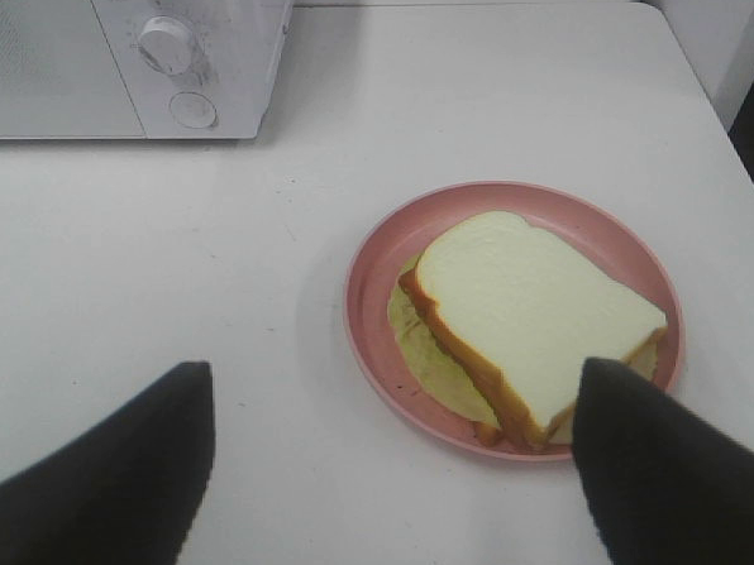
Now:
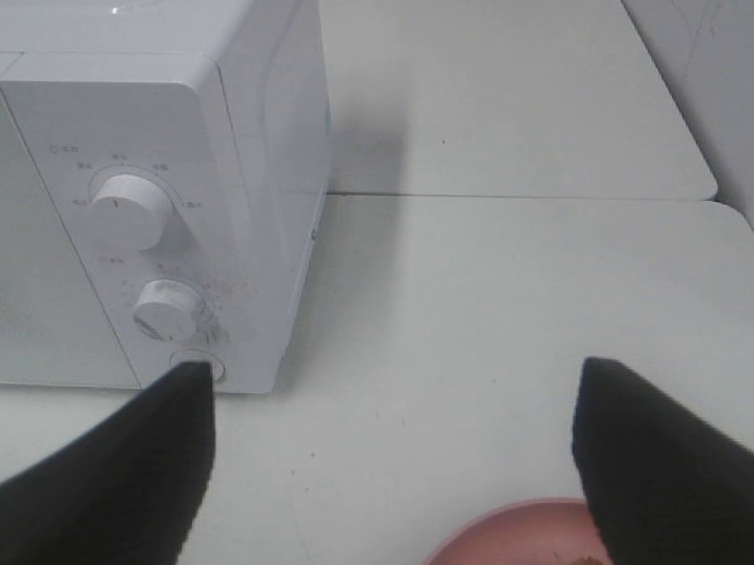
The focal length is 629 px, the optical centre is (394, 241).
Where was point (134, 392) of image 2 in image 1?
[140, 148]
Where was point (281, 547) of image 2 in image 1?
[271, 237]
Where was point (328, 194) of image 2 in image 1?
[296, 4]
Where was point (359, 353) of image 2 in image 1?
[329, 117]
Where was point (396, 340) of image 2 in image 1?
[360, 108]
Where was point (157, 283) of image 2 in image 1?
[156, 19]
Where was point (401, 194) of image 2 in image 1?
[363, 4]
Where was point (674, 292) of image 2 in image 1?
[596, 68]
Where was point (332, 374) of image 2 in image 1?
[306, 132]
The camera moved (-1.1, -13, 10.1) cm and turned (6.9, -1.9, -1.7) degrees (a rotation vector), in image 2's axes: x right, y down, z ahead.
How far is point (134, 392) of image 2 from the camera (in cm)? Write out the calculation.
Match in image 1: (140, 148)
Lens distortion: small
Corrected for the turn = (140, 148) rotated by (-6.9, 1.9, 1.7) degrees = (168, 218)
Shift in y = 218 - 392 = -174 px
Pixels from centre = 218 - 241 = -23 px
Depth = (focal length * move down - pixels from centre * move ahead) / shift = (629 * (-13) - (-23) * 10.1) / (-174) = (-8177 - (-232.3)) / (-174) = -7944.7 / (-174) = 45.7 cm
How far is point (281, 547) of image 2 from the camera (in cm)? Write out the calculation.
Match in image 1: (271, 237)
Lens distortion: small
Corrected for the turn = (271, 237) rotated by (-6.9, 1.9, 1.7) degrees = (291, 310)
Shift in y = 310 - 547 = -237 px
Pixels from centre = 310 - 241 = 69 px
Depth = (focal length * move down - pixels from centre * move ahead) / shift = (629 * (-13) - 69 * 10.1) / (-237) = (-8177 - 696.9) / (-237) = -8873.9 / (-237) = 37.4 cm
